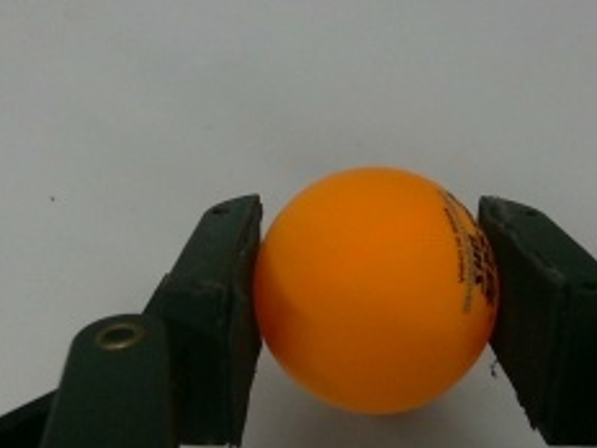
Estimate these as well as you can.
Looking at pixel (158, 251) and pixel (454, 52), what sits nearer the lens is pixel (158, 251).
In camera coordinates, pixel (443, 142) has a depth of 158 mm.
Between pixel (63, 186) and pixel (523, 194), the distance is 126 mm.
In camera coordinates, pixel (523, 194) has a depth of 150 mm.
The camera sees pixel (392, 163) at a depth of 156 mm.
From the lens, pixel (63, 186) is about 155 mm away.
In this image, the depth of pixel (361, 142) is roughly 159 mm.
